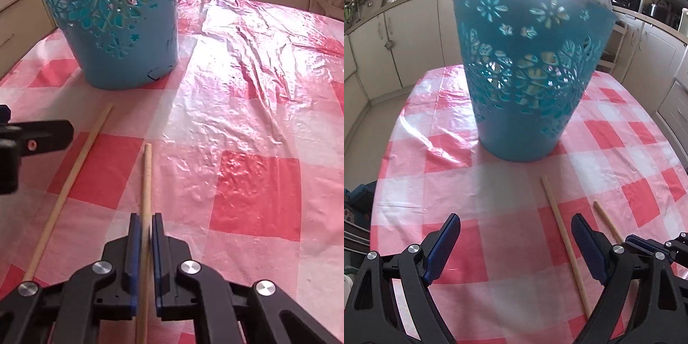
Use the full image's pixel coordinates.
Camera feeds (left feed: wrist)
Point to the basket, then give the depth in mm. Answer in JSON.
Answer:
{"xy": [109, 20], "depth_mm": 147}

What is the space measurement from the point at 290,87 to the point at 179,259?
183 mm

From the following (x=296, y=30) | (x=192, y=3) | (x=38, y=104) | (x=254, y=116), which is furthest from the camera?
(x=192, y=3)

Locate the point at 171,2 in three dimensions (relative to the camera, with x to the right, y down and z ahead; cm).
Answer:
(0.3, -13.5, 15.6)

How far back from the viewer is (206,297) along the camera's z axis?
65mm

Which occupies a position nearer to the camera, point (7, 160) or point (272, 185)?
point (7, 160)

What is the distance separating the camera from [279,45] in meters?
0.23

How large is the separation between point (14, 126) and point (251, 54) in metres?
0.23

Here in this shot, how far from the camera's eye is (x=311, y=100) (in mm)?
180

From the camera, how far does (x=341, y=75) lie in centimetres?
19.8

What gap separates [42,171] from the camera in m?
0.16

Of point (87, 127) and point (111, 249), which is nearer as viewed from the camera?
point (111, 249)

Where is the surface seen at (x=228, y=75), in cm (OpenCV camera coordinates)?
(5.4, -8.7, 20.3)

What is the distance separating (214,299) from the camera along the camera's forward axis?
6.4 cm

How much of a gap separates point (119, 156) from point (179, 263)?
0.10 metres

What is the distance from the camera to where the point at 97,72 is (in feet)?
0.63

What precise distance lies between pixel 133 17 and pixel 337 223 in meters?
0.20

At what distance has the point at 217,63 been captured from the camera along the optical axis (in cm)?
21.6
